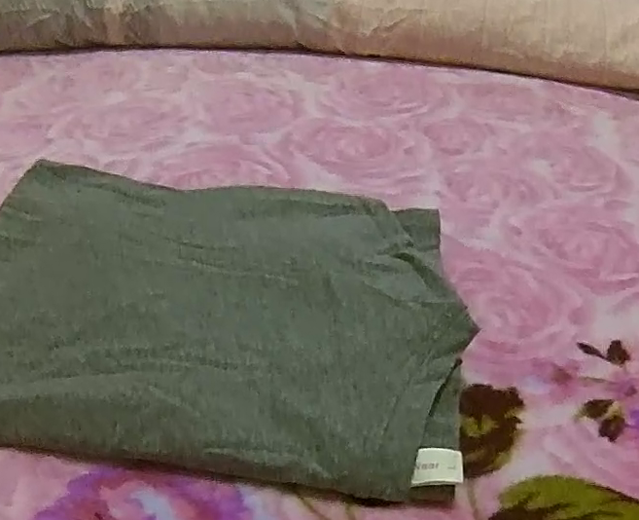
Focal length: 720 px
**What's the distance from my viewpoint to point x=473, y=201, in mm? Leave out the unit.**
528

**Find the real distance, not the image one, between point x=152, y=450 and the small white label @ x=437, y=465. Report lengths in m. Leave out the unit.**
0.118

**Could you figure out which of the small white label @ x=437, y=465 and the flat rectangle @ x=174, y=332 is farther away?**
flat rectangle

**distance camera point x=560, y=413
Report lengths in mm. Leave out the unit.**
332

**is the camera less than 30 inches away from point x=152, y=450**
yes

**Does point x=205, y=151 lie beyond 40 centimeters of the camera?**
yes

